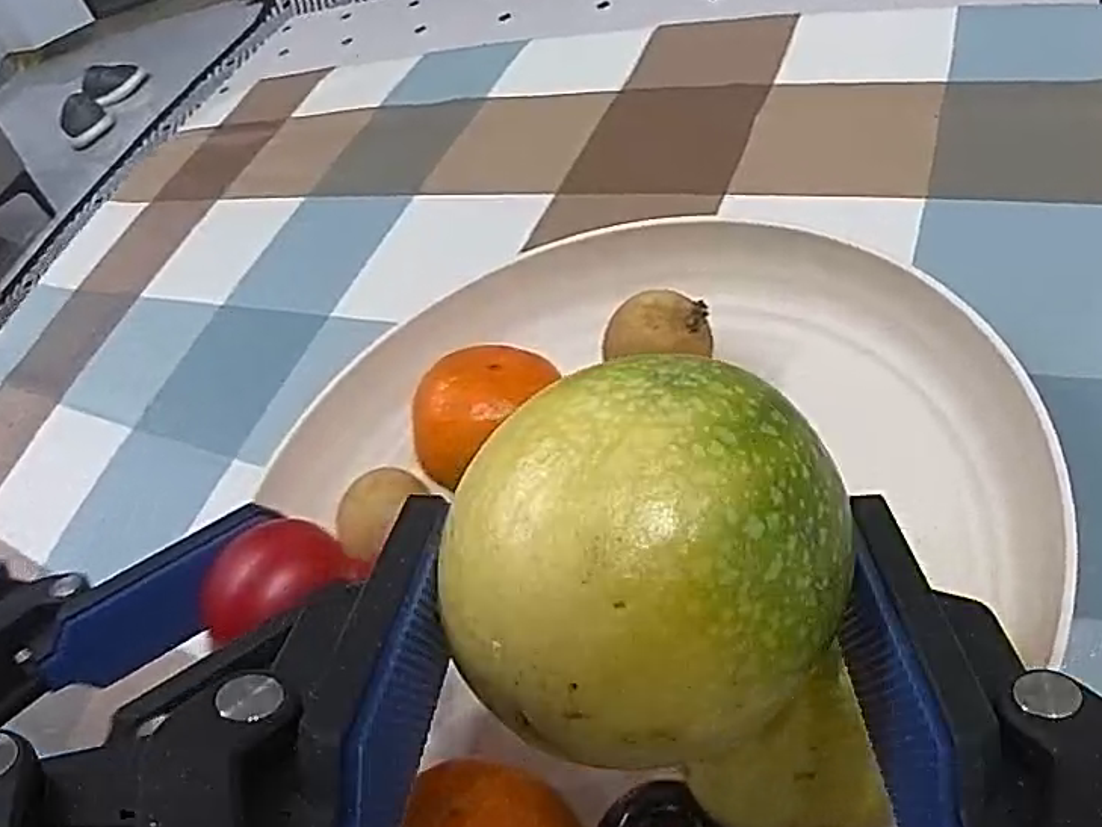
Q1. which direction does the cream plate seen at (906, 383) need to be dragged to reach the red tomato seen at (268, 567), right or left?
A1. Left

Q2. If the fingers spread to 20 mm, is the yellow-green fruit seen at (646, 546) narrow enough for them?
A2. No

Q3. Someone wants to drag the red tomato seen at (268, 567) to the yellow-green fruit seen at (646, 546). Do they drag it right or left in the picture?
A3. Right

